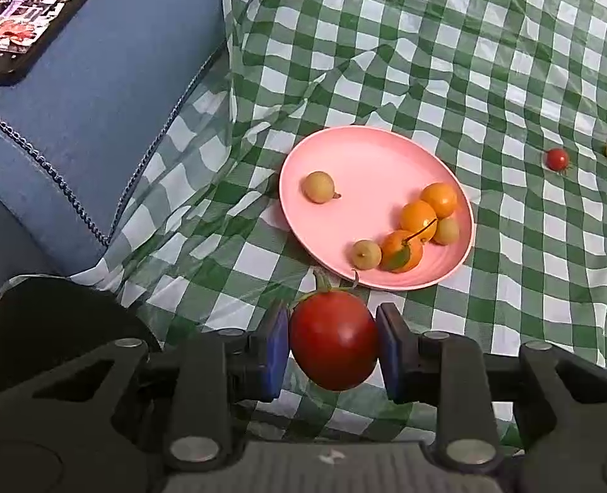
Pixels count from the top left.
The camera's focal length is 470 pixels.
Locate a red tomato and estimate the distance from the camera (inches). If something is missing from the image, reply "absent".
(334, 347), 5 inches
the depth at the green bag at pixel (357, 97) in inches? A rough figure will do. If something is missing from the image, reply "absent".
absent
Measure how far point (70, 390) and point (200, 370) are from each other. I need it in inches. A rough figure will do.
My estimate is 1 inch.
